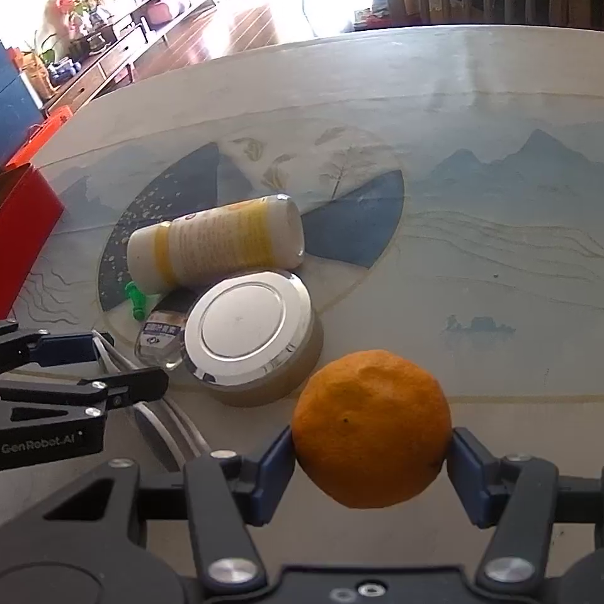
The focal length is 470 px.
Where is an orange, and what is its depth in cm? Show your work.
Location: (372, 429)
Edge pixels: (295, 448), (450, 409)
Size in pixels = √((450 − 295)² + (448 − 409)²) = 160 px
Real size ≈ 4.5 cm
Distance = focal length × real size / size in pixels = 470 × 4.5 / 160 = 13.2 cm
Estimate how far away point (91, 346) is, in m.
0.247
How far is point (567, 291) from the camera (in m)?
0.244
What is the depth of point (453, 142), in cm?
33.5
